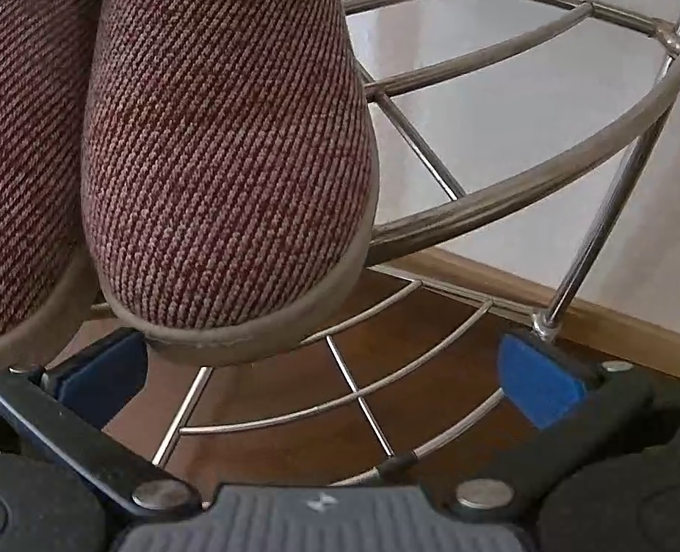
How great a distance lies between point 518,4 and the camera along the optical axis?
37.7 centimetres

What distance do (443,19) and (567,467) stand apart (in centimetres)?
43.0

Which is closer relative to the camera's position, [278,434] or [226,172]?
[226,172]

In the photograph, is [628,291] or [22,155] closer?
[22,155]

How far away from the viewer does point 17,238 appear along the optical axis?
13.2 centimetres

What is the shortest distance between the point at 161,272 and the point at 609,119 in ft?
1.40

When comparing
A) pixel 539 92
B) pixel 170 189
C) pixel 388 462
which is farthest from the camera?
pixel 388 462

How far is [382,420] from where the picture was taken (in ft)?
1.98

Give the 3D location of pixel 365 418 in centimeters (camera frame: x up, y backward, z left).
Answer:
(-16.3, -60.6, -2.9)

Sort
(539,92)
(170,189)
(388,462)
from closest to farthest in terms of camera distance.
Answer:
(170,189) → (539,92) → (388,462)

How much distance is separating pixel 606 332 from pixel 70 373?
25.47 inches

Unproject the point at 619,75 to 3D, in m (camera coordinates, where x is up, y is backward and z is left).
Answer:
(0.157, -0.382, -0.232)

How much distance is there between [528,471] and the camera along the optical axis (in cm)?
6.9

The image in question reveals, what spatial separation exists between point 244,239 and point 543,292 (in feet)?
1.82

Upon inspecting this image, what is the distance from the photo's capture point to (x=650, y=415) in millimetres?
86

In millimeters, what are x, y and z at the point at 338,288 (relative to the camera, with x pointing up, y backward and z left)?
(-3, -141, 0)

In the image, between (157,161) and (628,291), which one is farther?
(628,291)

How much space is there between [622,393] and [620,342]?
62.4cm

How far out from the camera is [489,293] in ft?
2.14

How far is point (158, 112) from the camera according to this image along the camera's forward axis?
12.7 cm

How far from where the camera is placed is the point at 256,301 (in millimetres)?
129

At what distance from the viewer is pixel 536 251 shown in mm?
587
